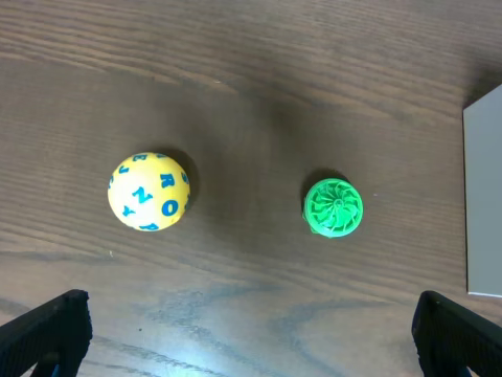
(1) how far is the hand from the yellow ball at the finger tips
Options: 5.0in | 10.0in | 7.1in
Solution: 7.1in
